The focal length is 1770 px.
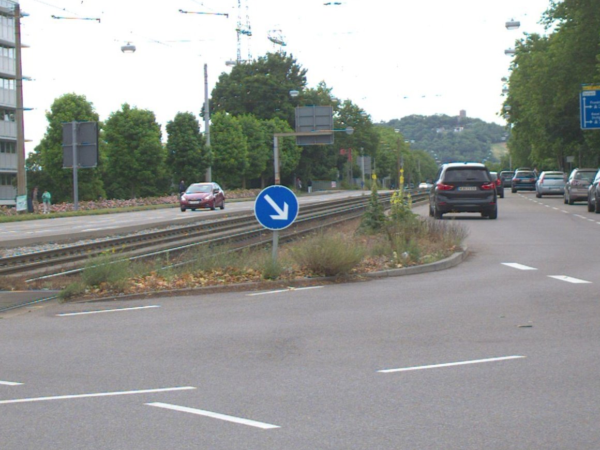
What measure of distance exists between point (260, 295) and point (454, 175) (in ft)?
95.6

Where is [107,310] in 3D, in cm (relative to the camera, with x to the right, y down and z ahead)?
(-213, 93, 1959)

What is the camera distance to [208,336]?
1633 centimetres

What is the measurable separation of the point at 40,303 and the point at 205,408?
32.2 ft

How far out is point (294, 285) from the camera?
2251 centimetres

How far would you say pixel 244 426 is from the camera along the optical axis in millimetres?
10434

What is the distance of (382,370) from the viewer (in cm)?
1340

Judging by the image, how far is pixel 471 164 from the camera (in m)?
49.7

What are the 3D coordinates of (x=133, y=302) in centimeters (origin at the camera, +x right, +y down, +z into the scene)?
(-192, 89, 2046)

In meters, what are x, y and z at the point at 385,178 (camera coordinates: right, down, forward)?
(2.02, -1.08, 41.90)

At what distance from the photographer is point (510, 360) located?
45.9 feet

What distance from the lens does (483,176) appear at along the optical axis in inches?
1946

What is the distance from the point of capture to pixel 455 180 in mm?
49665

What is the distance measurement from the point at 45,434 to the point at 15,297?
38.3 feet

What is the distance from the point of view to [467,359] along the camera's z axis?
14.1 m
